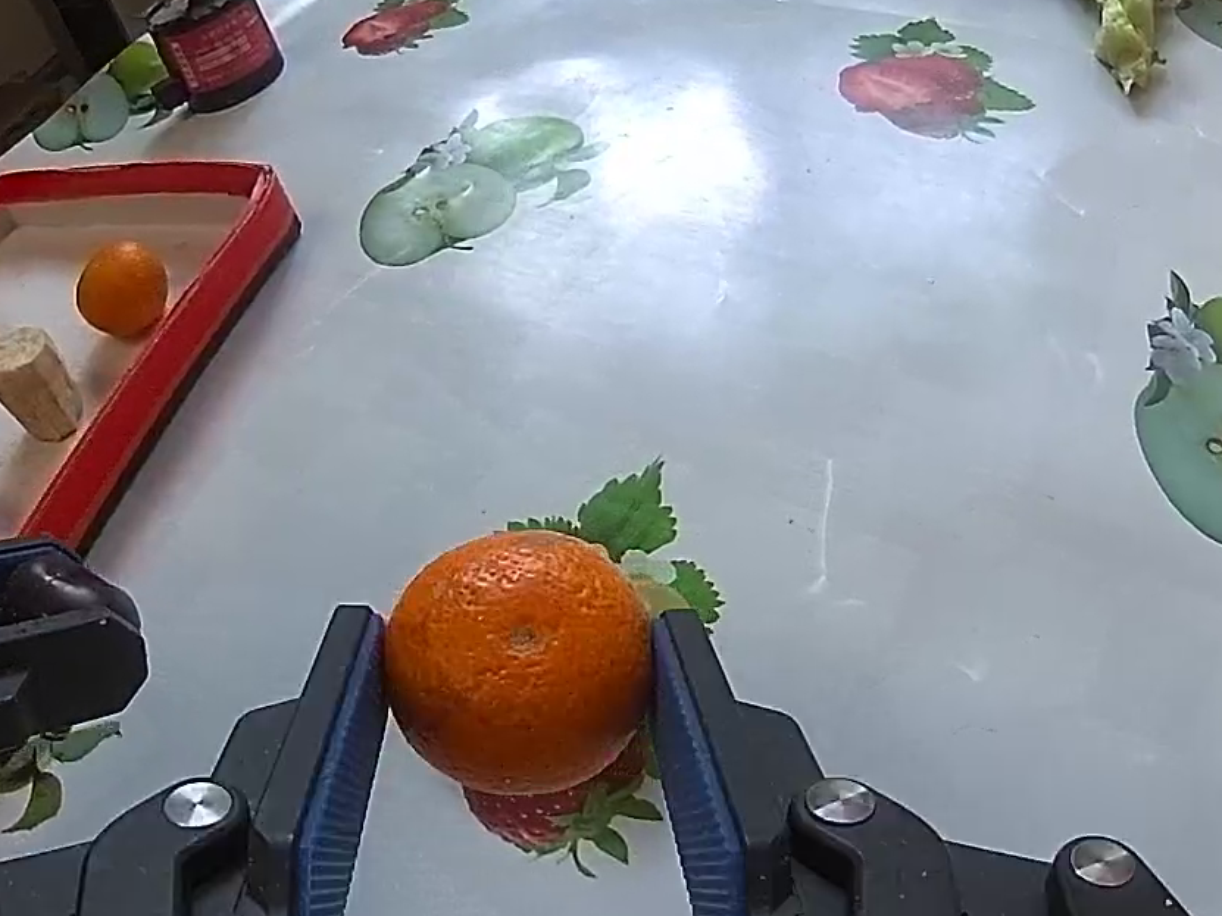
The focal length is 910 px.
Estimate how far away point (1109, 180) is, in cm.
24.8
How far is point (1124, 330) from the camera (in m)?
0.210
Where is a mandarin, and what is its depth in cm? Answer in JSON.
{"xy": [518, 659], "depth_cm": 10.7}
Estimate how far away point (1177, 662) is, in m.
0.152
